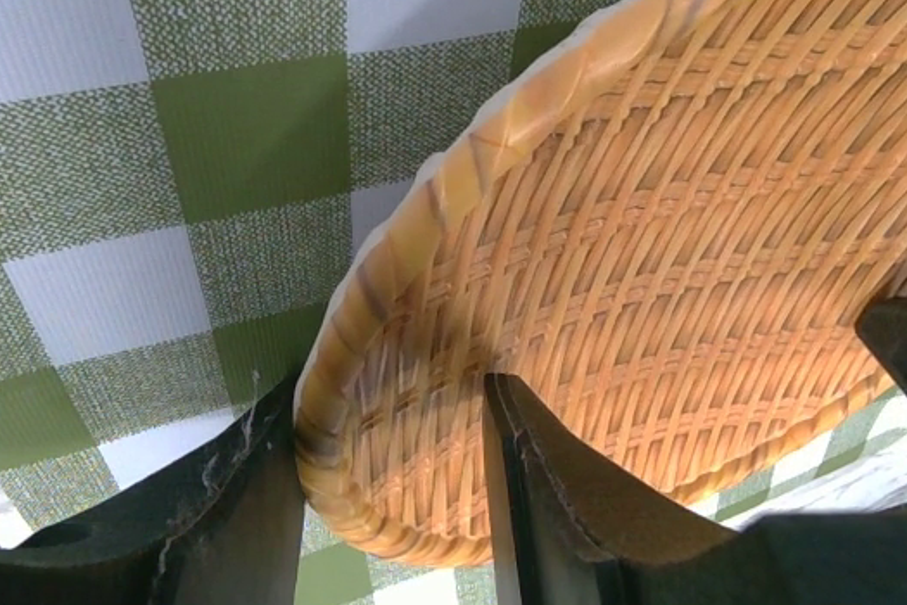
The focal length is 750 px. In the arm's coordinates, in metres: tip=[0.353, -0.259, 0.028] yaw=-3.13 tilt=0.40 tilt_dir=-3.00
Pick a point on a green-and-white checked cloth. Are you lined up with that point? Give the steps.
Green-and-white checked cloth: pixel (90, 90)
Where the gripper would land: (404, 387)
Error right in the image ≈ -0.036 m
Error up in the image ≈ 0.072 m
Image right, in the arm's axes = (cos(yaw), sin(yaw)) = (cos(-3.13), sin(-3.13)) = (-1.000, -0.012)
Image up, in the arm's axes = (-sin(yaw), cos(yaw)) = (0.012, -1.000)
Move = error right * image right + error up * image up = -0.036 * (-1.000, -0.012) + 0.072 * (0.012, -1.000) = (0.037, -0.072) m
Goal = tip + move = (0.353, -0.259) + (0.037, -0.072) = (0.390, -0.331) m
Distance to move = sqrt(0.037^2 + (-0.072)^2) = 0.081 m
Lined up (within 0.02 m)? 0.081 >= 0.02, so no
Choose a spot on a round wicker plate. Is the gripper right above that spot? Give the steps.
Round wicker plate: pixel (807, 139)
Where the gripper would land: (404, 387)
Error right in the image ≈ 0.075 m
Error up in the image ≈ 0.044 m
Image right, in the arm's axes = (cos(yaw), sin(yaw)) = (cos(-3.13), sin(-3.13)) = (-1.000, -0.012)
Image up, in the arm's axes = (-sin(yaw), cos(yaw)) = (0.012, -1.000)
Move = error right * image right + error up * image up = 0.075 * (-1.000, -0.012) + 0.044 * (0.012, -1.000) = (-0.074, -0.045) m
Goal = tip + move = (0.353, -0.259) + (-0.074, -0.045) = (0.279, -0.304) m
Distance to move = sqrt((-0.074)^2 + (-0.045)^2) = 0.087 m
Lined up (within 0.02 m)? 0.087 >= 0.02, so no
